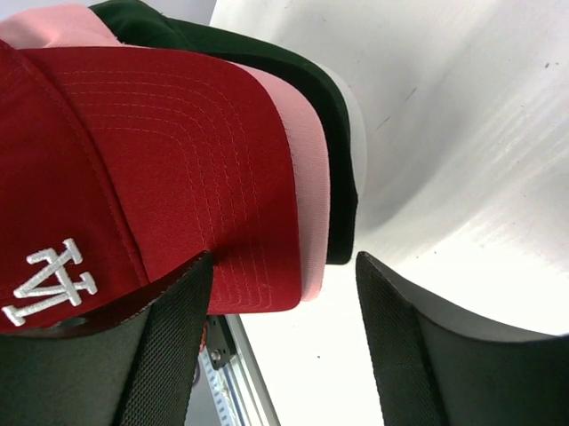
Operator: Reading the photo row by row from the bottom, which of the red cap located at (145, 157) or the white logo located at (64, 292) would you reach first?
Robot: the white logo
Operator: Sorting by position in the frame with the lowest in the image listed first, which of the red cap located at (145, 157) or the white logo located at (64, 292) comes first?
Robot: the white logo
